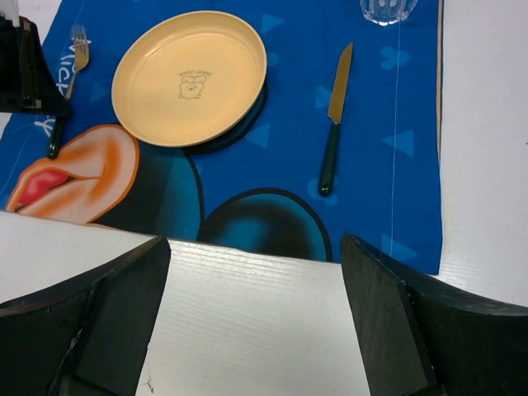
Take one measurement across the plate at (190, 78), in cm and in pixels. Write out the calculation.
Actual span ≈ 19.7 cm
Edges: (116, 115), (262, 42)
Span in the image = sqrt((262 - 116)^2 + (115 - 42)^2) = 163 px
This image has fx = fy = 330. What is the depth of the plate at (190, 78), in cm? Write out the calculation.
Depth = focal length * actual span / span in the image = 330 * 19.7 / 163 = 39.9 cm
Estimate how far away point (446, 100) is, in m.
0.345
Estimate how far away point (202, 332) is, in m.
0.323
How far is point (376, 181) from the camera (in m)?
0.331
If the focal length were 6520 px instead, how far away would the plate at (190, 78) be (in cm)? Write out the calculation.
Depth = focal length * actual span / span in the image = 6520 * 19.7 / 163 = 788.0 cm
